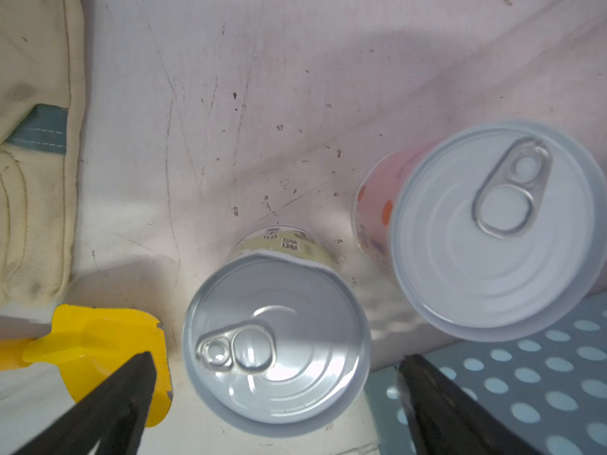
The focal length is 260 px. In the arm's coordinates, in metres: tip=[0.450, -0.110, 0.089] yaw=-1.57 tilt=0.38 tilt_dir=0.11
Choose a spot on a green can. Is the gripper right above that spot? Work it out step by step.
Green can: pixel (277, 342)
Where the gripper would land: (281, 356)
Gap right in the image: about -0.001 m
Gap up in the image: about 0.006 m
Image right, in the arm's axes = (cos(yaw), sin(yaw)) = (cos(-1.57), sin(-1.57)) = (0.001, -1.000)
Image up, in the arm's axes = (-sin(yaw), cos(yaw)) = (1.000, 0.001)
Move = gap right * image right + gap up * image up = -0.001 * (0.001, -1.000) + 0.006 * (1.000, 0.001) = (0.006, 0.001) m
New position = tip + move = (0.450, -0.110) + (0.006, 0.001) = (0.456, -0.109) m
Distance to move = sqrt(0.006^2 + 0.001^2) = 0.006 m
Lined up (within 0.02 m)? 0.006 < 0.02, so yes
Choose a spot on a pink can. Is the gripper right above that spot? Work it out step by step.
Pink can: pixel (497, 232)
Where the gripper would land: (281, 356)
Gap right in the image: about 0.079 m
Gap up in the image: about 0.047 m
Image right, in the arm's axes = (cos(yaw), sin(yaw)) = (cos(-1.57), sin(-1.57)) = (0.001, -1.000)
Image up, in the arm's axes = (-sin(yaw), cos(yaw)) = (1.000, 0.001)
Move = gap right * image right + gap up * image up = 0.079 * (0.001, -1.000) + 0.047 * (1.000, 0.001) = (0.047, -0.079) m
New position = tip + move = (0.450, -0.110) + (0.047, -0.079) = (0.497, -0.189) m
Distance to move = sqrt(0.047^2 + (-0.079)^2) = 0.092 m
Lined up (within 0.02 m)? 0.092 >= 0.02, so no
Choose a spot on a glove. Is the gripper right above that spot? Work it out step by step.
Glove: pixel (1, 157)
Where the gripper would land: (281, 356)
Gap right in the image: about -0.159 m
Gap up in the image: about 0.082 m
Image right, in the arm's axes = (cos(yaw), sin(yaw)) = (cos(-1.57), sin(-1.57)) = (0.001, -1.000)
Image up, in the arm's axes = (-sin(yaw), cos(yaw)) = (1.000, 0.001)
Move = gap right * image right + gap up * image up = -0.159 * (0.001, -1.000) + 0.082 * (1.000, 0.001) = (0.082, 0.159) m
New position = tip + move = (0.450, -0.110) + (0.082, 0.159) = (0.532, 0.049) m
Distance to move = sqrt(0.082^2 + 0.159^2) = 0.179 m
Lined up (within 0.02 m)? 0.179 >= 0.02, so no
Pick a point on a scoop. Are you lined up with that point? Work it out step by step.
Scoop: pixel (99, 346)
Where the gripper would land: (281, 356)
Gap right in the image: about -0.120 m
Gap up in the image: about -0.029 m (measured parallel to the ground, though from here the point appears above the landing spot)
Image right, in the arm's axes = (cos(yaw), sin(yaw)) = (cos(-1.57), sin(-1.57)) = (0.001, -1.000)
Image up, in the arm's axes = (-sin(yaw), cos(yaw)) = (1.000, 0.001)
Move = gap right * image right + gap up * image up = -0.120 * (0.001, -1.000) + (-0.029) * (1.000, 0.001) = (-0.029, 0.120) m
New position = tip + move = (0.450, -0.110) + (-0.029, 0.120) = (0.421, 0.010) m
Distance to move = sqrt((-0.029)^2 + 0.120^2) = 0.123 m
Lined up (within 0.02 m)? 0.123 >= 0.02, so no
